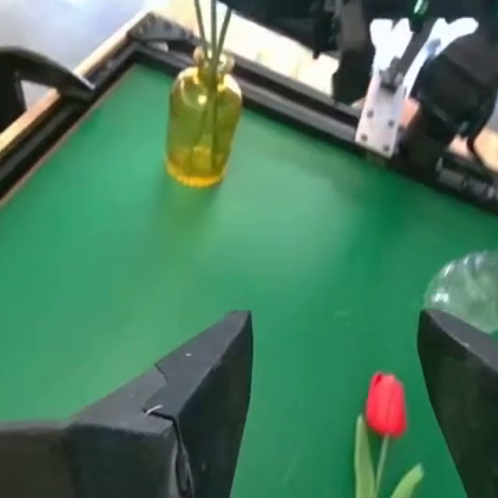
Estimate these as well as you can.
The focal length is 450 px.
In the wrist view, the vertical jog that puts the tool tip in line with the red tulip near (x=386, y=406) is 0.176 m down.
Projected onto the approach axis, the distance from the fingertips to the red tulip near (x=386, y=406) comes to 0.192 m.
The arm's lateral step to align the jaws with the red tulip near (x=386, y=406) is 0.061 m right.
